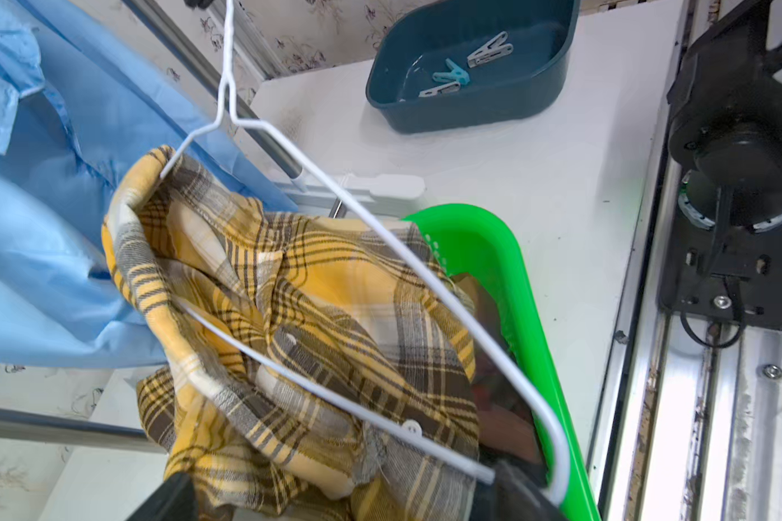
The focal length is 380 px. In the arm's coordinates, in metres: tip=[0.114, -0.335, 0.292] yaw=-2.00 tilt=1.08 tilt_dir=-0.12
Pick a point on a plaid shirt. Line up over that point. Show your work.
Plaid shirt: at (335, 515)
Where the gripper would land: (519, 503)
Error right in the image ≈ -0.091 m
Error up in the image ≈ -0.006 m
Image right, in the arm's axes = (cos(yaw), sin(yaw)) = (cos(-2.00), sin(-2.00)) = (-0.416, -0.909)
Image up, in the arm's axes = (-sin(yaw), cos(yaw)) = (0.909, -0.416)
Move = error right · image right + error up · image up = -0.091 · (-0.416, -0.909) + (-0.006) · (0.909, -0.416) = (0.032, 0.085) m
New position = tip + move = (0.114, -0.335) + (0.032, 0.085) = (0.146, -0.250) m
Distance to move = √(0.032² + 0.085²) = 0.091 m
Lined up before the move (within 0.02 m)? 0.091 ≥ 0.02, so no
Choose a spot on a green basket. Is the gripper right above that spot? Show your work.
Green basket: at (476, 249)
Where the gripper would land: (519, 503)
Error right in the image ≈ 0.017 m (measured parallel to the ground, though from here the point appears left of the landing spot)
Error up in the image ≈ 0.182 m
Image right, in the arm's axes = (cos(yaw), sin(yaw)) = (cos(-2.00), sin(-2.00)) = (-0.416, -0.909)
Image up, in the arm's axes = (-sin(yaw), cos(yaw)) = (0.909, -0.416)
Move = error right · image right + error up · image up = 0.017 · (-0.416, -0.909) + 0.182 · (0.909, -0.416) = (0.158, -0.091) m
New position = tip + move = (0.114, -0.335) + (0.158, -0.091) = (0.272, -0.426) m
Distance to move = √(0.158² + (-0.091)²) = 0.182 m
Lined up (within 0.02 m)? 0.182 ≥ 0.02, so no
